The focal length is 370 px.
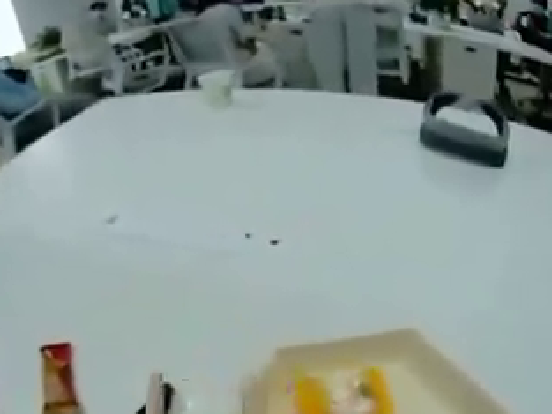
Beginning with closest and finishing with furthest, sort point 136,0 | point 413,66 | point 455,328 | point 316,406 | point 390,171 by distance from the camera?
point 316,406 → point 455,328 → point 390,171 → point 413,66 → point 136,0

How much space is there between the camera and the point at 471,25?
9.040 ft

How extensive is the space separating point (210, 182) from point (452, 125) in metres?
0.418

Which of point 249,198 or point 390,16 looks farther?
point 390,16

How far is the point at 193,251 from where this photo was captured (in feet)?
1.372

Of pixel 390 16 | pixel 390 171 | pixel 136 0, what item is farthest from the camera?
pixel 136 0

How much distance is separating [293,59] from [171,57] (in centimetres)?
79.6

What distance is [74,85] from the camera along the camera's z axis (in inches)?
116.19

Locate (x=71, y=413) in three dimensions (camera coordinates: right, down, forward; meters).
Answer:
(-0.162, 0.167, 0.237)

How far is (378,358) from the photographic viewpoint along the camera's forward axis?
0.276m

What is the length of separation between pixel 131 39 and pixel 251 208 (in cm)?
340.5

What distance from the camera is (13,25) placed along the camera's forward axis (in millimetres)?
3815

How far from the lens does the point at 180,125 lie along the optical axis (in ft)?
2.492

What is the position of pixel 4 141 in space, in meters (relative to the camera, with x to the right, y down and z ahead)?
(-1.443, -0.424, 1.638)

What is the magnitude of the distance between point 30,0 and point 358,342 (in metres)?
5.961

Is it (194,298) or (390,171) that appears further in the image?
(390,171)

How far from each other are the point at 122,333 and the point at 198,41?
195.8cm

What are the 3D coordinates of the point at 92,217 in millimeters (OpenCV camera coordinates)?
(-262, 10, 492)

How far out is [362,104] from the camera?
0.809 meters

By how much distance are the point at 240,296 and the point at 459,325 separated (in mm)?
219

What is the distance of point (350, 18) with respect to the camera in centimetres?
199.9

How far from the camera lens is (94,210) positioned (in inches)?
19.93

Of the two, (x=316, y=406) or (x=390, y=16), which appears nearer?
(x=316, y=406)
